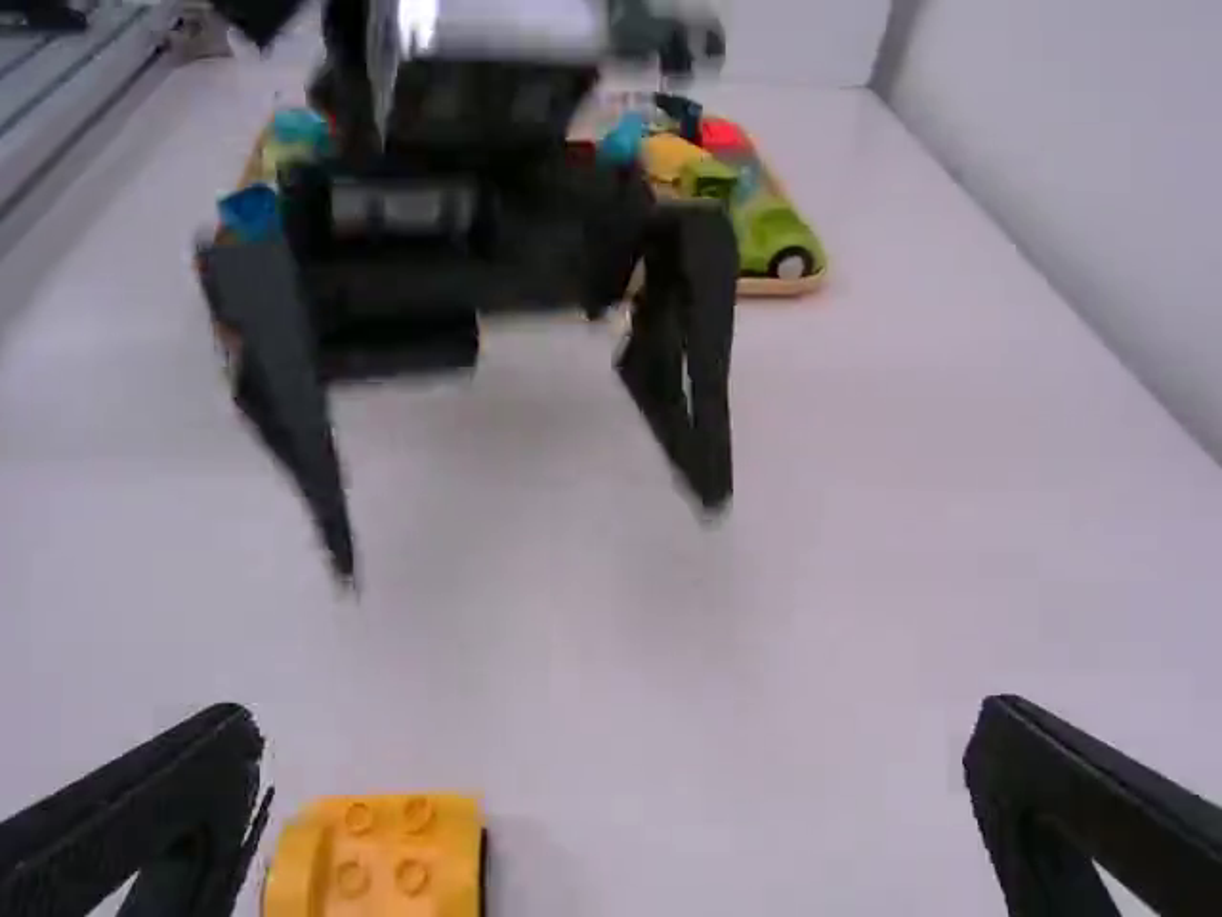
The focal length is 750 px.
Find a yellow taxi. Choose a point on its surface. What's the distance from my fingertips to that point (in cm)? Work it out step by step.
Where the fingertips would meet: pixel (618, 742), depth ≈ 9.5 cm
Yellow taxi: pixel (386, 866), depth ≈ 20.6 cm
Forward = object depth − fingertip depth = 20.6 − 9.5 = 11.1 cm
Right of the fingertips ≈ -6.3 cm
Down from the fingertips ≈ 7.5 cm
Straight-line distance = √(forward² + right² + down²) = √(11.1² + (-6.3)² + 7.5²) = 14.8 cm
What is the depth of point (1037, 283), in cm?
51.6
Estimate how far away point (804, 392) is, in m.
0.407
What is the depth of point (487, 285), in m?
0.207
